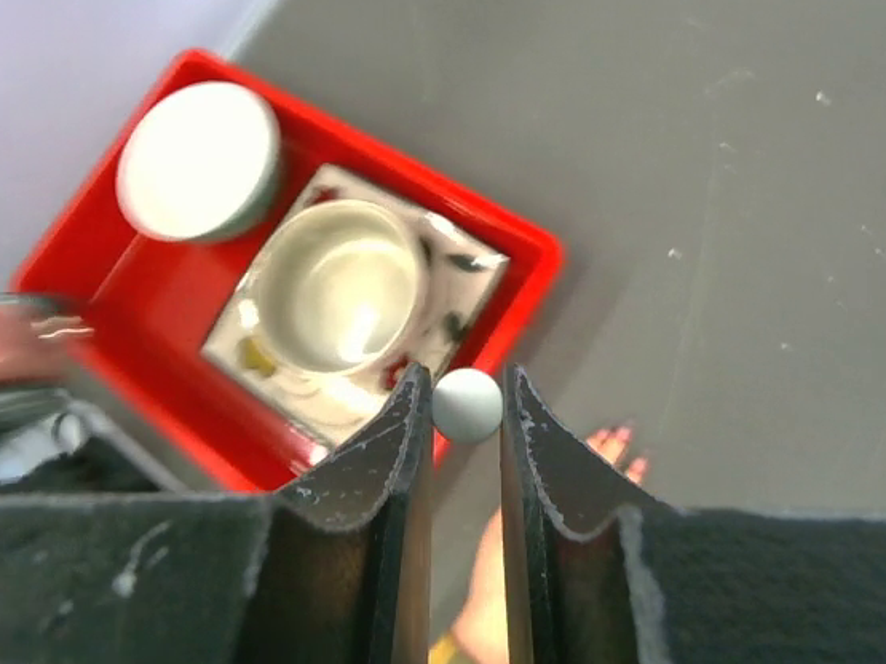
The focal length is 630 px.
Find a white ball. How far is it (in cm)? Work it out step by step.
Location: (465, 396)
Edge pixels: (466, 369), (466, 442)
Apparent size = 442 - 369 = 73 px
Actual size ≈ 1.6 cm
Distance = focal length * actual size / apparent size = 630 * 1.6 / 73 = 13.8 cm
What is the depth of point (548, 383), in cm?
51.7
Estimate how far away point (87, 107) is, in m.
0.655
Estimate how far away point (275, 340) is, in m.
0.497
